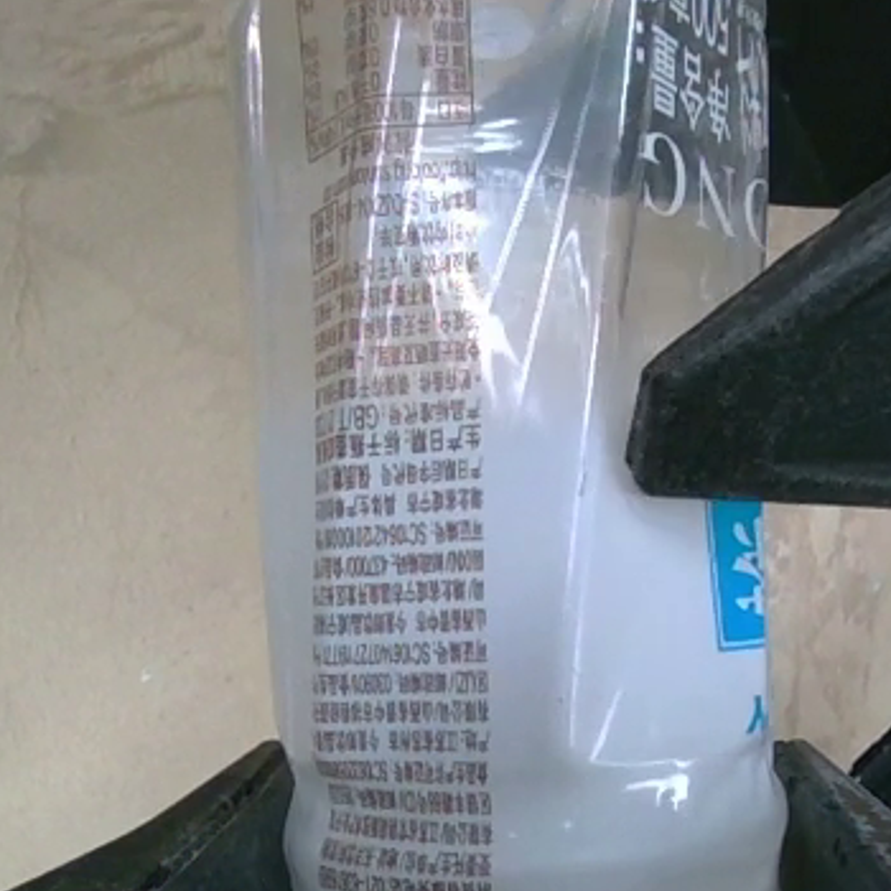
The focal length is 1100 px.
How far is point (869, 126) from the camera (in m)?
0.19
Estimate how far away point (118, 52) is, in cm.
35.8
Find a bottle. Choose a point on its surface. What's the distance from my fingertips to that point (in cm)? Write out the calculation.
Where the fingertips would meet: at (546, 762), depth ≈ 14.8 cm
Bottle: at (507, 108), depth ≈ 10.2 cm
Forward = object depth − fingertip depth = 10.2 − 14.8 = -4.6 cm
Right of the fingertips ≈ -0.1 cm
Down from the fingertips ≈ -6.8 cm
Straight-line distance = √(forward² + right² + down²) = √((-4.6)² + (-0.1)² + (-6.8)²) = 8.2 cm
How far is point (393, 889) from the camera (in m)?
0.11
